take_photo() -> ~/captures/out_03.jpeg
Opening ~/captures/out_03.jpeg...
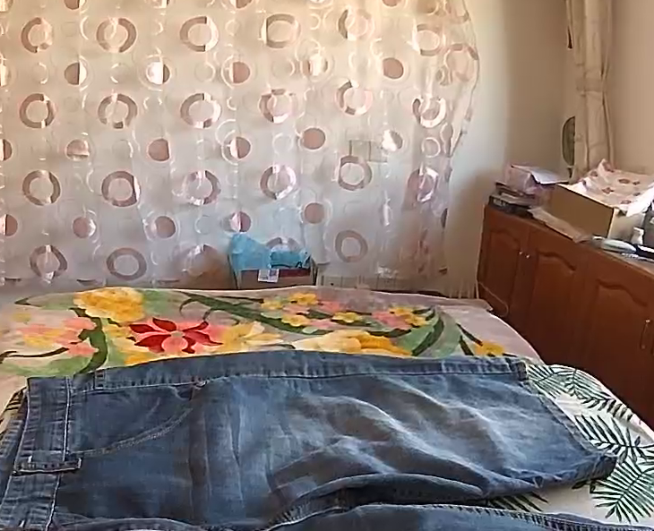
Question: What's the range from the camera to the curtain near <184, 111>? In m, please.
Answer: 2.04m.

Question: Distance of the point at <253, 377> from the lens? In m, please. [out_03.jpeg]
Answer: 0.53m.

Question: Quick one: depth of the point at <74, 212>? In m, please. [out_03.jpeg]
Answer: 2.01m.

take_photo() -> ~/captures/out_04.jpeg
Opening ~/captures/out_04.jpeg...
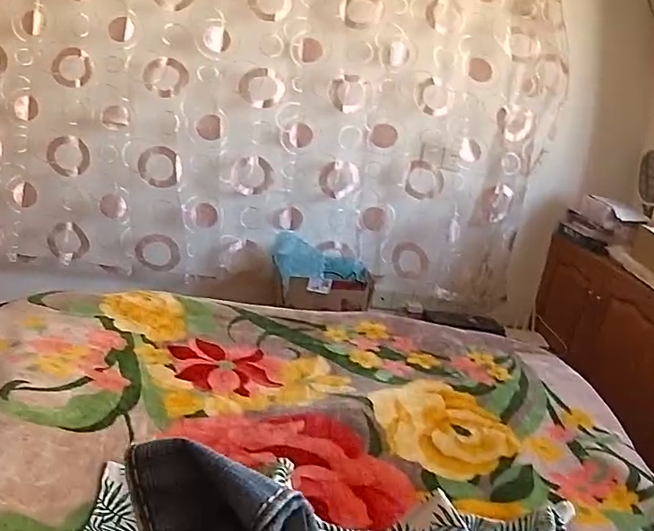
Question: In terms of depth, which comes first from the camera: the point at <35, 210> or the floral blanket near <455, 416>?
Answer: The floral blanket near <455, 416>.

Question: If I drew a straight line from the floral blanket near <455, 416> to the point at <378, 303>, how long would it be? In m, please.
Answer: 1.04m.

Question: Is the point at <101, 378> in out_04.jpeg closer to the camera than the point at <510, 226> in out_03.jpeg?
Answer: Yes.

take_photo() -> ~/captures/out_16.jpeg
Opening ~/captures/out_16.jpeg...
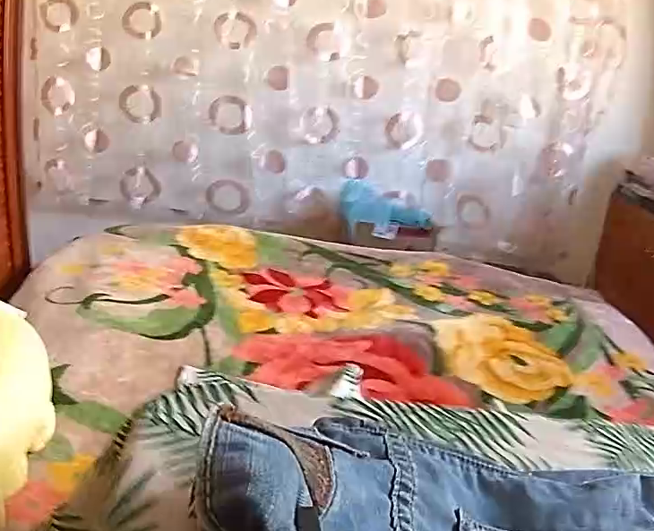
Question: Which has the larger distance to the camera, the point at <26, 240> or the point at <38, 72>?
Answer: The point at <38, 72>.

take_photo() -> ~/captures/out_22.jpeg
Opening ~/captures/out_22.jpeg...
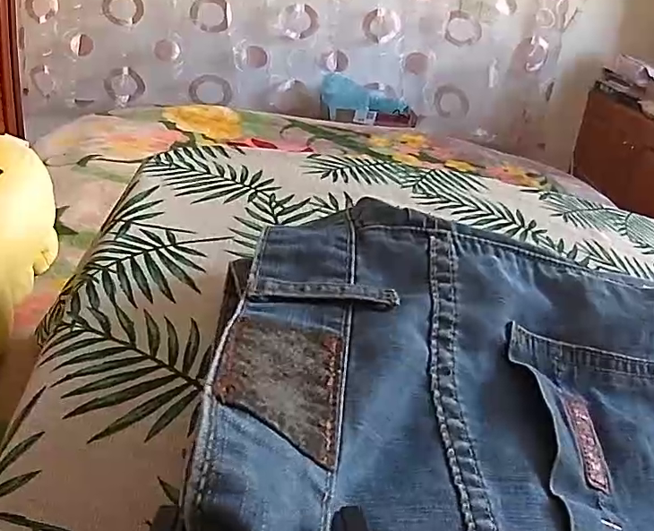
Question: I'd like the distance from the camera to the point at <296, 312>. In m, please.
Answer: 0.21m.

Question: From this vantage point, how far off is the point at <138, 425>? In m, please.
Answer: 0.19m.

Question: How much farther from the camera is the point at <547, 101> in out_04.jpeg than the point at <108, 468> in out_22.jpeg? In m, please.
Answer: 1.81m.

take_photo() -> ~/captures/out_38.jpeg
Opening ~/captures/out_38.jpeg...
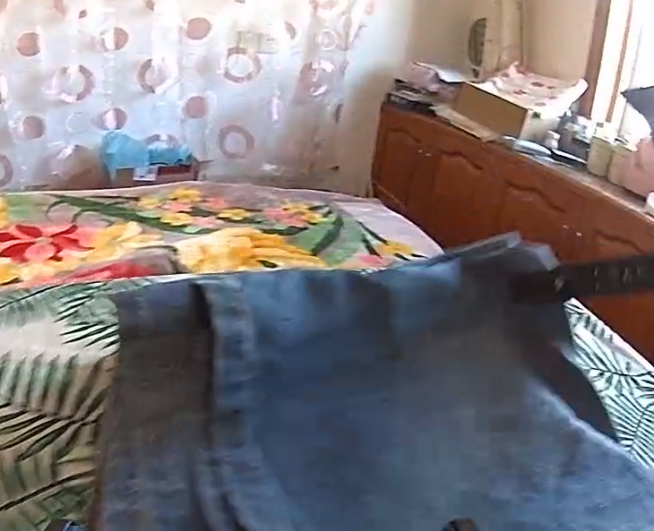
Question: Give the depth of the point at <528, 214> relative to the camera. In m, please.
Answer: 1.66m.

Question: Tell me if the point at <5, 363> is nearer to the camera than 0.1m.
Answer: No.

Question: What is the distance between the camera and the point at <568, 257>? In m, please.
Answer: 1.53m.

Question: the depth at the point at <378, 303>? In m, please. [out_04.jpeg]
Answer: 2.06m.

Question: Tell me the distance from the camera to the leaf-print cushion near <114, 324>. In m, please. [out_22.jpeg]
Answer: 0.23m.

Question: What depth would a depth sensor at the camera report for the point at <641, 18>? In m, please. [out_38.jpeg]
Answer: 1.66m.

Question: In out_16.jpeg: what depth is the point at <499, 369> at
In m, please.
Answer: 0.99m.

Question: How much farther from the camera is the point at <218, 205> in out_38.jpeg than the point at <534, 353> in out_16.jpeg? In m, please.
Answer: 0.27m.

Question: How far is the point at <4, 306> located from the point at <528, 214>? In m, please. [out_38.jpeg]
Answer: 1.58m.

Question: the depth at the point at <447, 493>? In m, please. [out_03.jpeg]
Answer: 0.37m.

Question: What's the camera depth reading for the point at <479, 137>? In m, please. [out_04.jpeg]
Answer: 1.96m.

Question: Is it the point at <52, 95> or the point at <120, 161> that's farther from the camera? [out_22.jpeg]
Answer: The point at <52, 95>.

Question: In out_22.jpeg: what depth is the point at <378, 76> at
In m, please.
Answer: 2.04m.

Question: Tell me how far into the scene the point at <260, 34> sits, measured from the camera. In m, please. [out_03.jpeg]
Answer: 2.04m.

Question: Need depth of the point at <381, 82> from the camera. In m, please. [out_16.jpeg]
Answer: 1.91m.

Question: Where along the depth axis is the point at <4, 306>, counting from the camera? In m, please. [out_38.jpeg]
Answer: 0.34m.

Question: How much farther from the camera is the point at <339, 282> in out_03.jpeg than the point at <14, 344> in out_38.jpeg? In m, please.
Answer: 2.02m.

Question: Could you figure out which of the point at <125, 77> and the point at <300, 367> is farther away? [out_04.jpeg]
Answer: The point at <125, 77>.

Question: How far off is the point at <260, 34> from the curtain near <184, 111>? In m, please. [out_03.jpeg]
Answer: 0.42m.

